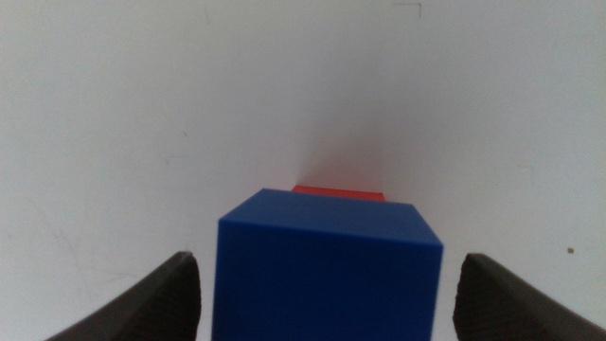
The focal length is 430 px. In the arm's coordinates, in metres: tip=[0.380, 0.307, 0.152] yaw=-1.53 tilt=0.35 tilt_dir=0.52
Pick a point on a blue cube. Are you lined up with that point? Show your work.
Blue cube: pixel (326, 270)
Where the gripper would land: (333, 265)
Error right in the picture ≈ -0.002 m
Error up in the picture ≈ -0.002 m
Picture right, in the arm's axes = (cos(yaw), sin(yaw)) = (cos(-1.53), sin(-1.53)) = (0.041, -0.999)
Picture up, in the arm's axes = (-sin(yaw), cos(yaw)) = (0.999, 0.041)
Move = error right · picture right + error up · picture up = -0.002 · (0.041, -0.999) + (-0.002) · (0.999, 0.041) = (-0.002, 0.002) m
Target = tip + move = (0.380, 0.307) + (-0.002, 0.002) = (0.378, 0.309) m
Length of the move = √((-0.002)² + 0.002²) = 0.003 m
Lined up (within 0.02 m)? 0.003 < 0.02, so yes
